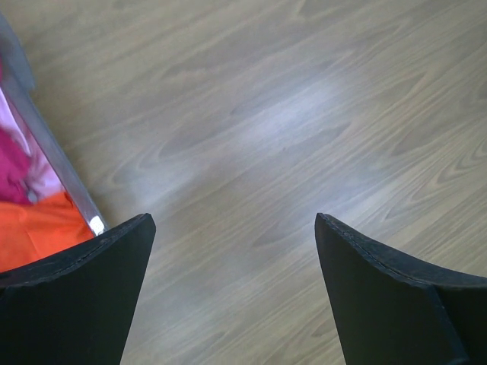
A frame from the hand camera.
### Is the cloth at x=14, y=161 right of the gripper or left of it?
left

### Please report the distance between the fingertips and the fabric at x=42, y=182. [inches]
9 inches

### Camera-to-cloth at x=14, y=161 range, in inches?
10 inches

